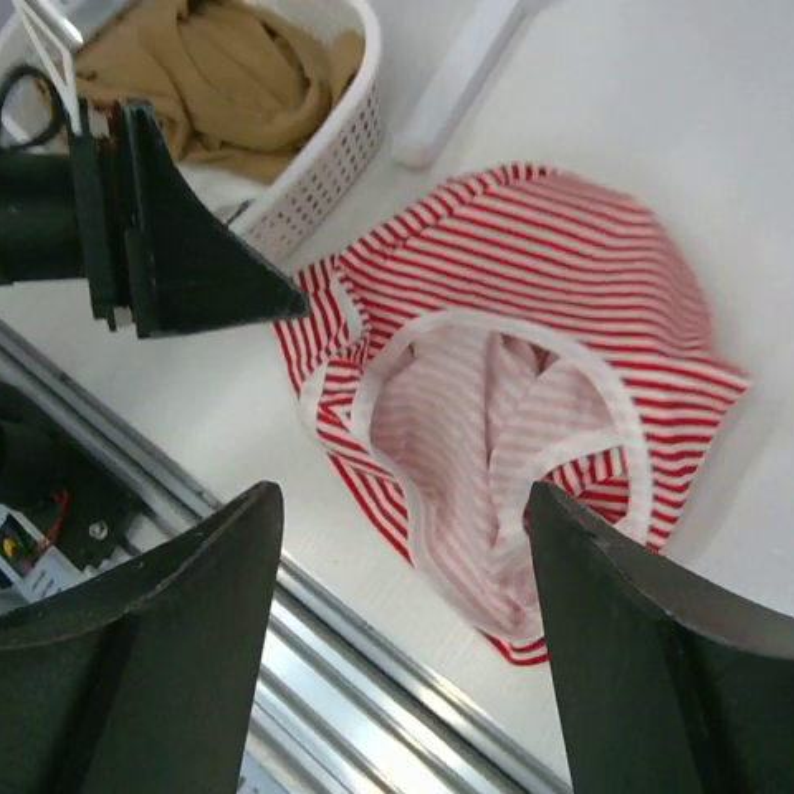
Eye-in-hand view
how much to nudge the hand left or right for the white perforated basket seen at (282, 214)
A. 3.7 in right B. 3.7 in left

B

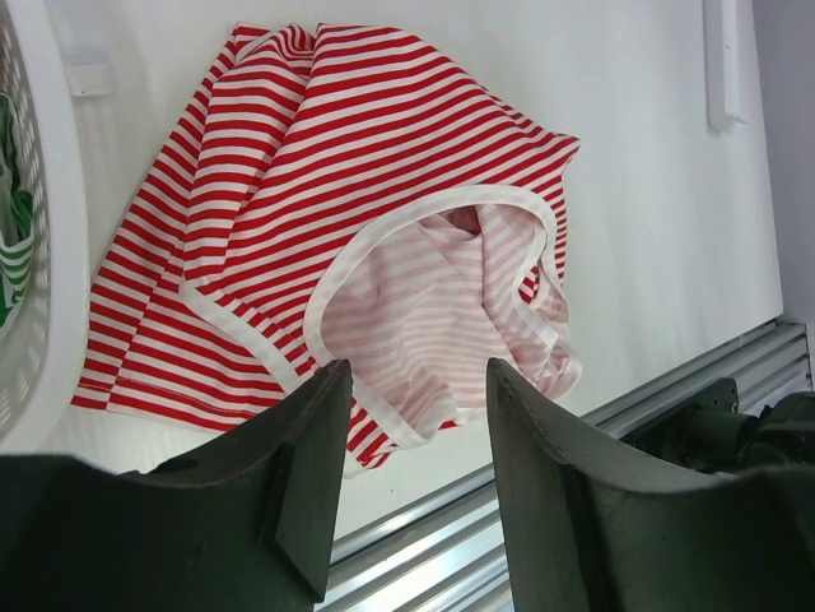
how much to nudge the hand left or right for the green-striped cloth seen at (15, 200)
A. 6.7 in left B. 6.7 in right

A

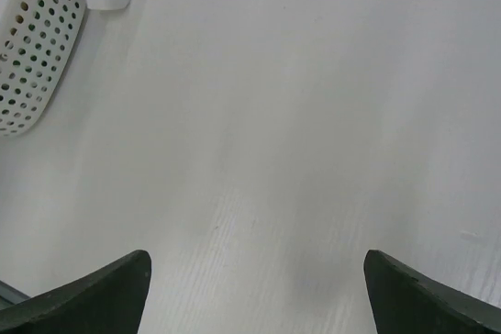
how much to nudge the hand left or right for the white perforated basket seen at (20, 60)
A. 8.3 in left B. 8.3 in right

A

